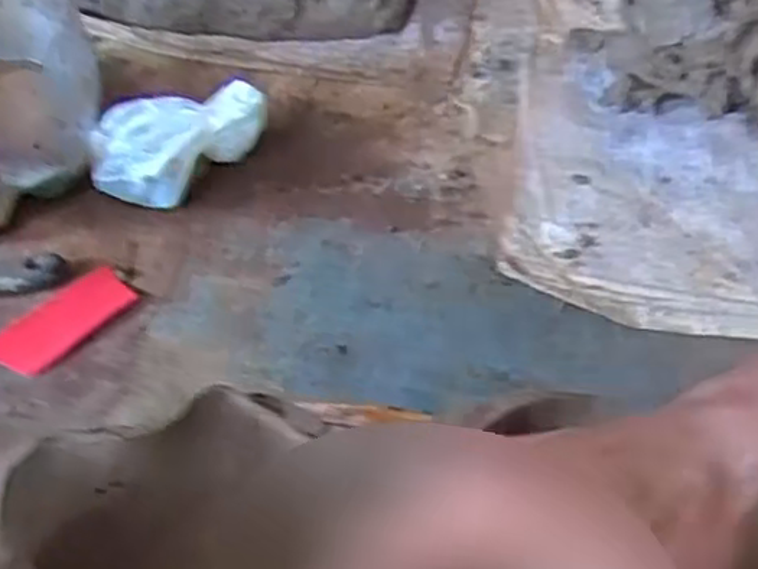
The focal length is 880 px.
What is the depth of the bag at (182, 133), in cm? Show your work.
Opposite edges: (93, 164), (262, 131)
Real size ≈ 14.0 cm
Size in pixels = √((262 − 93)² + (164 − 131)²) = 172 px
Distance = focal length × real size / size in pixels = 880 × 14.0 / 172 = 71.6 cm
